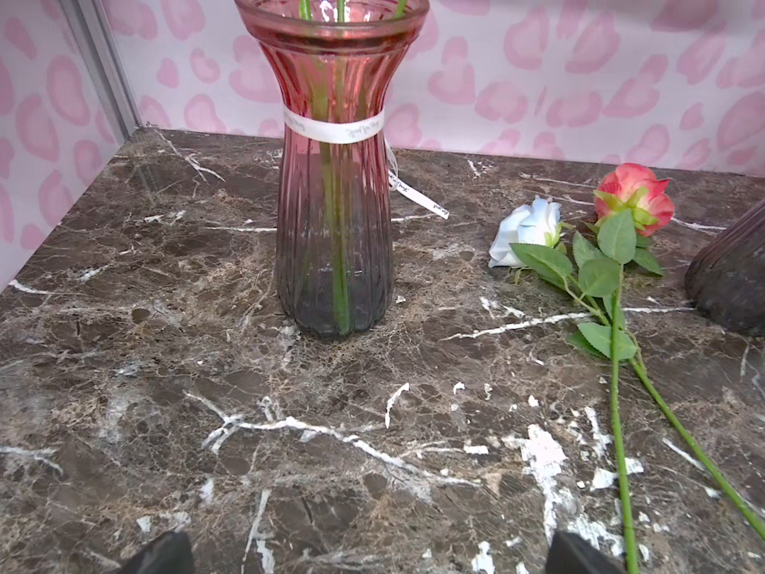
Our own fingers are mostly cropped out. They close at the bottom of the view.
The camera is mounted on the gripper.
Q: Distance, please: fingertips to the green stem seen at (753, 519). (in cm) Tell me briefly.
A: Roughly 31.3 centimeters.
